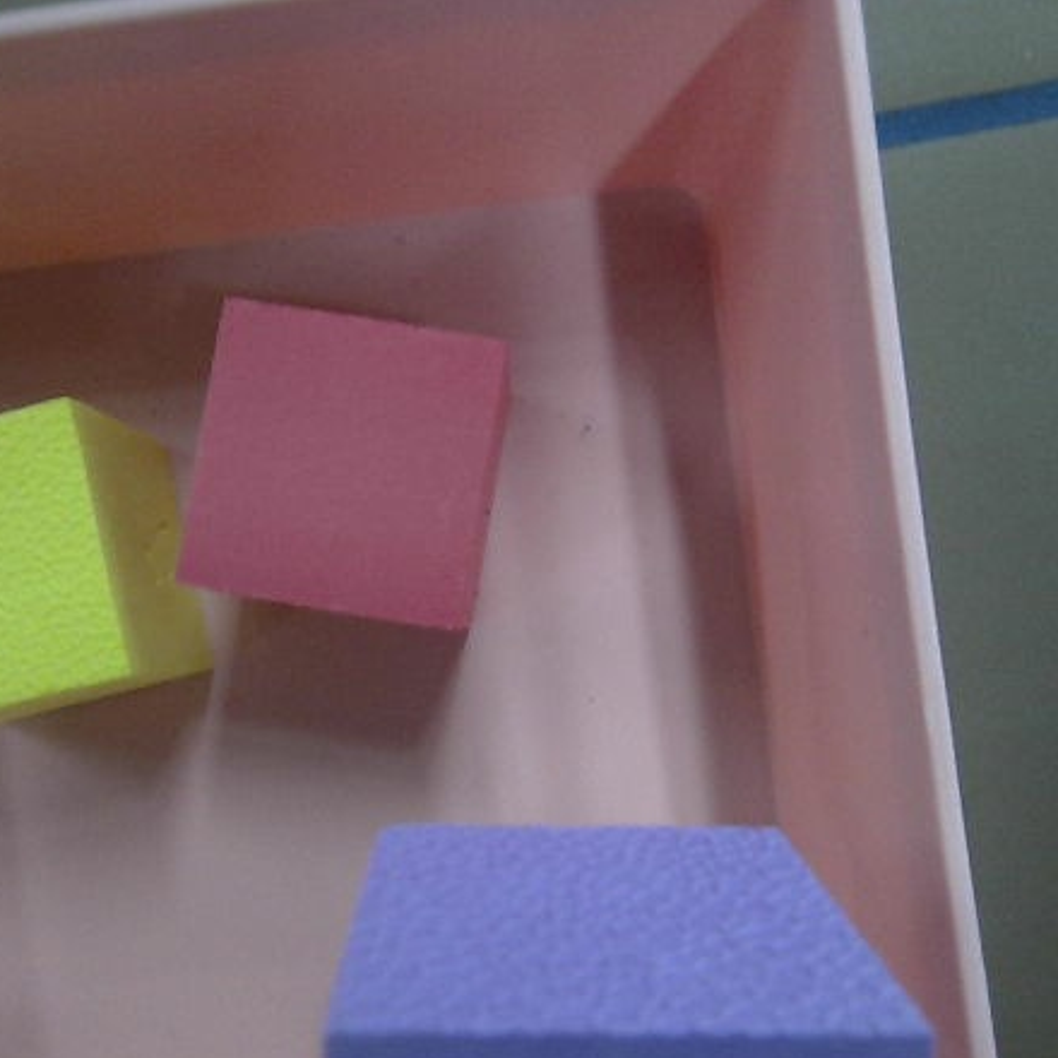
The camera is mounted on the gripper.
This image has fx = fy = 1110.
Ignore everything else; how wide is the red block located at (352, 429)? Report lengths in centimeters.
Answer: That'd be about 6.2 centimeters.
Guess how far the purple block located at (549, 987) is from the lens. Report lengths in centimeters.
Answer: Close to 8.9 centimeters.
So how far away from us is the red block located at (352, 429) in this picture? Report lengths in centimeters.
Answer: About 23.4 centimeters.
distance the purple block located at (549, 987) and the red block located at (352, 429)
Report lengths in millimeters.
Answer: Somewhere around 161 millimeters.
